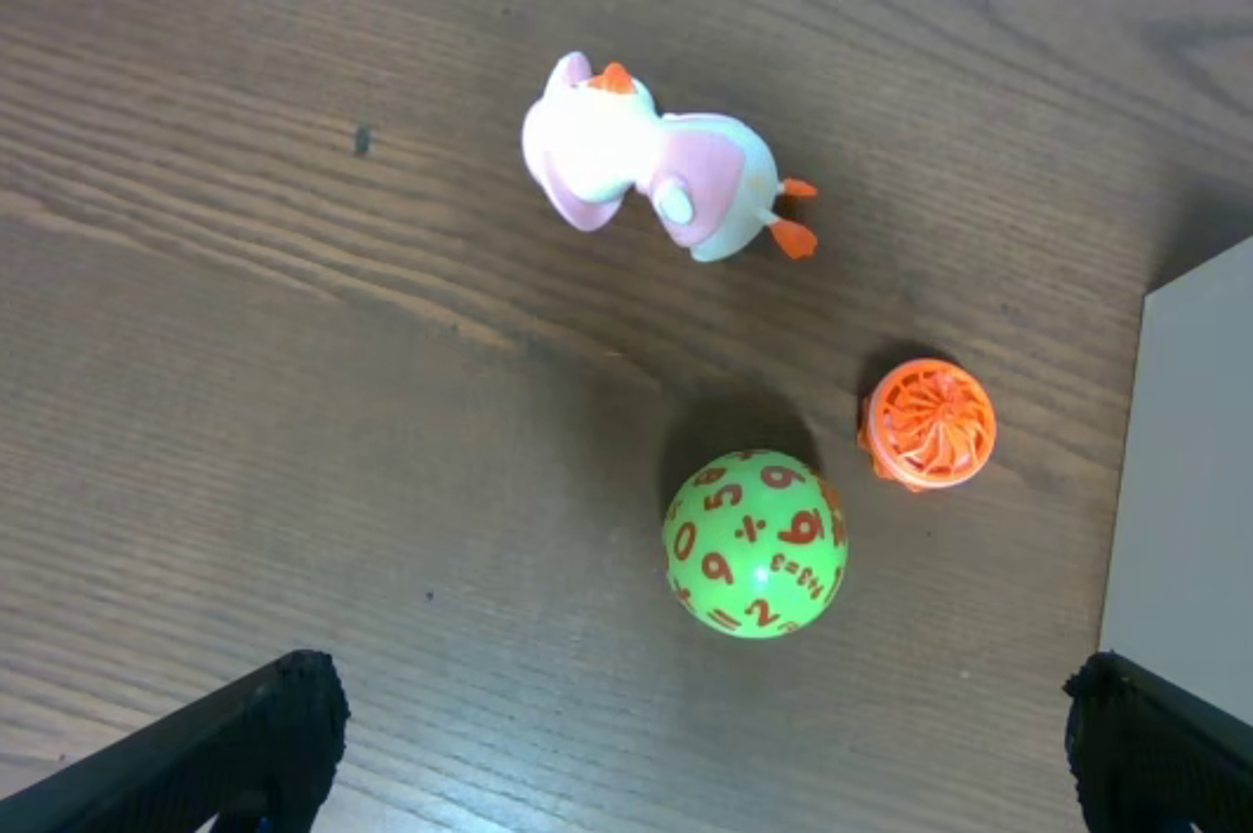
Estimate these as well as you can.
How much jaw opening does the green numbered ball require, in cm? approx. 6.1 cm
how far away is the green numbered ball from the camera in this shot
Answer in cm. approx. 24.6 cm
